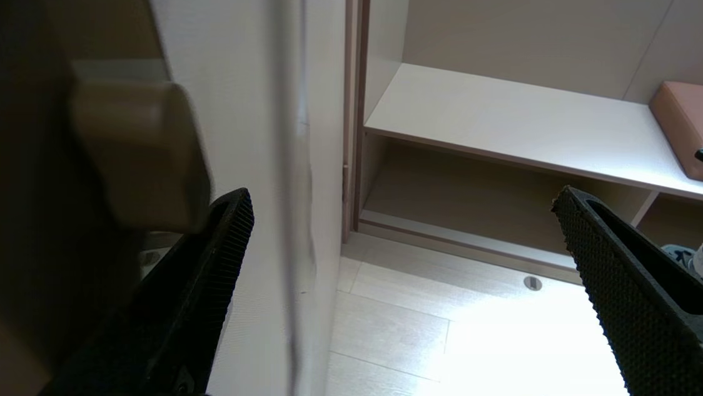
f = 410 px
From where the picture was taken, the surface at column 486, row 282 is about 119cm away.
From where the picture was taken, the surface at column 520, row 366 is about 101cm away.
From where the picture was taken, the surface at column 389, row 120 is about 117cm away.
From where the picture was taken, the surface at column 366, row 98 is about 105cm away.
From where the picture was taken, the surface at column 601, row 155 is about 106cm away.
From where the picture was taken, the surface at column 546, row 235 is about 130cm away.
